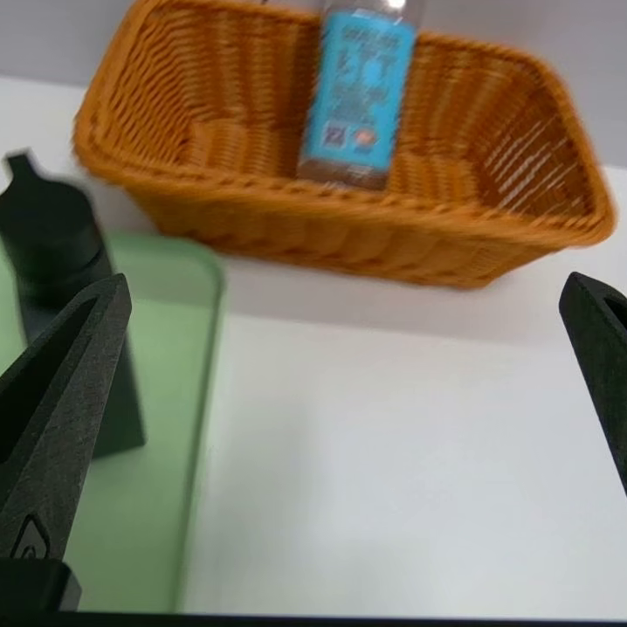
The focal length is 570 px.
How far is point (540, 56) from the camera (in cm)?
41.5
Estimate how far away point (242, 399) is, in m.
0.307
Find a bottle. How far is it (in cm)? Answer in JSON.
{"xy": [369, 25], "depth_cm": 32.4}
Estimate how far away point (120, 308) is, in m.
0.115
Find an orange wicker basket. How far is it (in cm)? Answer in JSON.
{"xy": [190, 119], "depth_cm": 42.1}
